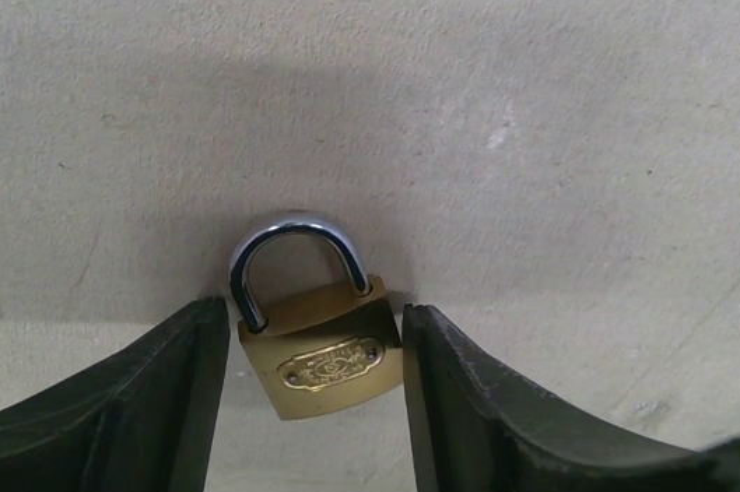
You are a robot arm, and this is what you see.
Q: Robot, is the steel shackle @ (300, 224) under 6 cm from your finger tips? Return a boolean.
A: true
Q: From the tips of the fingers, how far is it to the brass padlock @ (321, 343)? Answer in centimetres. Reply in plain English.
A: The brass padlock @ (321, 343) is located 0.7 cm from the end effector's fingertips.
